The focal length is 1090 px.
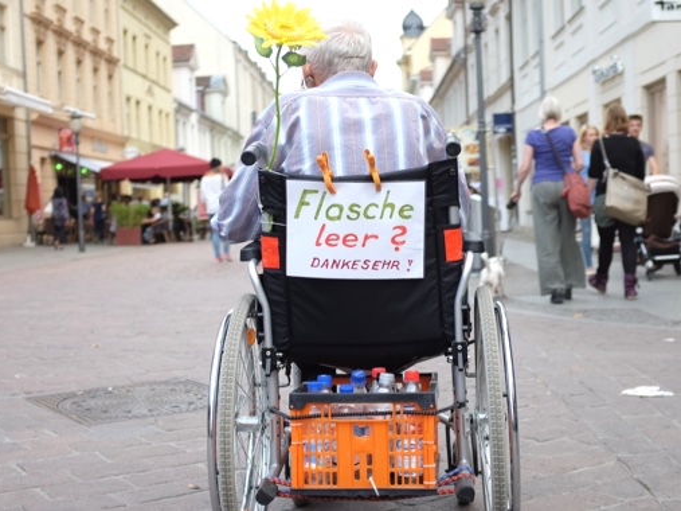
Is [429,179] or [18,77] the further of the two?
[18,77]

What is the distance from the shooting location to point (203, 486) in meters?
3.99

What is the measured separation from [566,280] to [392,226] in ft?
23.3

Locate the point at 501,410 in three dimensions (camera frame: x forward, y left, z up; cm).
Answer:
(288, -43, -41)

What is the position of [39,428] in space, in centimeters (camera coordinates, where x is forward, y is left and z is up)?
(511, 140, -80)

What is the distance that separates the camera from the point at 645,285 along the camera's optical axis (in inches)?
452

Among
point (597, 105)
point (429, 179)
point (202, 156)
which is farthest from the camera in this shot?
point (202, 156)

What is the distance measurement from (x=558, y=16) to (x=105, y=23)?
79.8 ft

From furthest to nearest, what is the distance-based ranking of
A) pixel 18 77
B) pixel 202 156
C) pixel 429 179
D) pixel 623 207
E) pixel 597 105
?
pixel 202 156, pixel 18 77, pixel 597 105, pixel 623 207, pixel 429 179

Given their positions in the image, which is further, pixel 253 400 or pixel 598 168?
pixel 598 168

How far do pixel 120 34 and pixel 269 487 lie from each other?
4419 cm

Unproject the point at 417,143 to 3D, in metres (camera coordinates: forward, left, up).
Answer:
(3.23, -0.23, 0.33)

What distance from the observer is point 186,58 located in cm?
6650

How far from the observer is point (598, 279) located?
34.4 feet

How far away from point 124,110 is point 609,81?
96.5ft

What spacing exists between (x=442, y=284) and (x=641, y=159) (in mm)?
7486

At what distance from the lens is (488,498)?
3079 millimetres

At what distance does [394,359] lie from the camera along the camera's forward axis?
3.22 metres

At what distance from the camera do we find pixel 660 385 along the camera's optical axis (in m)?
5.72

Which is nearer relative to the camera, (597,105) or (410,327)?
(410,327)

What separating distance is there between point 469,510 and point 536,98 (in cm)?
2346

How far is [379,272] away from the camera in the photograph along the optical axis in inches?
121

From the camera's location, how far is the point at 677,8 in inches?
505
